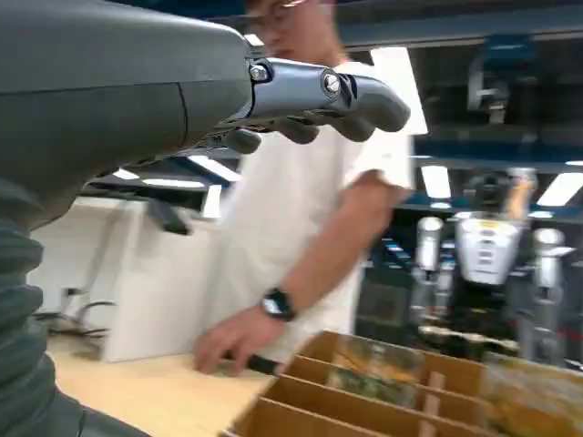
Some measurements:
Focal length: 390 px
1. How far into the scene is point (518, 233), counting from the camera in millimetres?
2228
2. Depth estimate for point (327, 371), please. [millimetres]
273
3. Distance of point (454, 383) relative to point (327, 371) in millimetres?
86
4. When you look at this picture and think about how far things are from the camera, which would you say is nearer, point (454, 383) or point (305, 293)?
point (454, 383)
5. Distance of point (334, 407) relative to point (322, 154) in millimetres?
587
